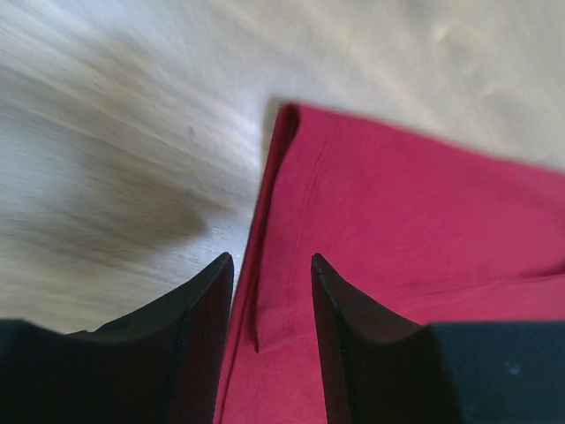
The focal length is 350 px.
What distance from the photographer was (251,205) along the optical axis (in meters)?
0.17

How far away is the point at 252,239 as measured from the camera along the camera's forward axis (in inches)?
6.79

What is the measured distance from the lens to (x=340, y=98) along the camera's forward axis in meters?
0.17

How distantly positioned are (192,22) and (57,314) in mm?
130

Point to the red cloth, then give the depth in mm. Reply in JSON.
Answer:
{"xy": [424, 222], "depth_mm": 223}

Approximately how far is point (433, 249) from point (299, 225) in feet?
0.37

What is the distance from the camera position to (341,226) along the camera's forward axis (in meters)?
0.19

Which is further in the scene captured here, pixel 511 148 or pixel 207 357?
pixel 511 148

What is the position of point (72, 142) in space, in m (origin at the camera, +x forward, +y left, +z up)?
(0.124, 0.077, 0.027)

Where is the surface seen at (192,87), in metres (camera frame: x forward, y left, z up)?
(0.136, 0.037, 0.051)

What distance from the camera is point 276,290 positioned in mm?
188

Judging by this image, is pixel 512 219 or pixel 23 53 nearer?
pixel 23 53

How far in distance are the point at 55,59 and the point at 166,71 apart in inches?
1.40

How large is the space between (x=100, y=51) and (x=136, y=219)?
0.06 metres

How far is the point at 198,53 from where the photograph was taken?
0.13m

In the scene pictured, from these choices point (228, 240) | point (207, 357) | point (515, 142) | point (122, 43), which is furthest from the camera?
point (515, 142)

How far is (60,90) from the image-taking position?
117mm

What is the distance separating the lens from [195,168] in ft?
0.48
